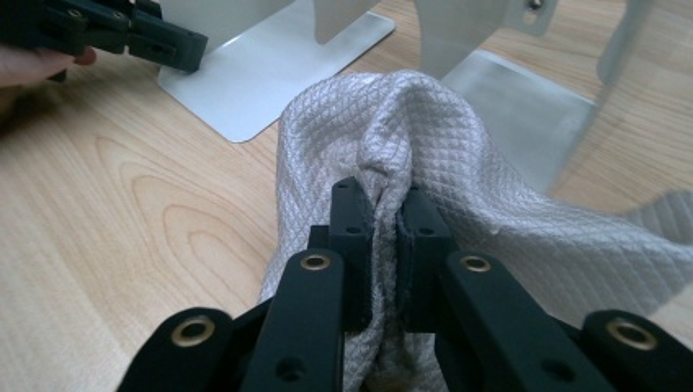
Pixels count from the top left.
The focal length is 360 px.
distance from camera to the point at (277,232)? Roughly 16 cm from the viewpoint.
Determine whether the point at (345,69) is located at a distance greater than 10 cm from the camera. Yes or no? yes
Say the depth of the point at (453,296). It's about 7 cm away.
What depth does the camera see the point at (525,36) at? The camera is 21 cm from the point at (525,36).
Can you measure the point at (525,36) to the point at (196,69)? The distance is about 20 cm.
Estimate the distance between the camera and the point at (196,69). It's about 22 cm away.
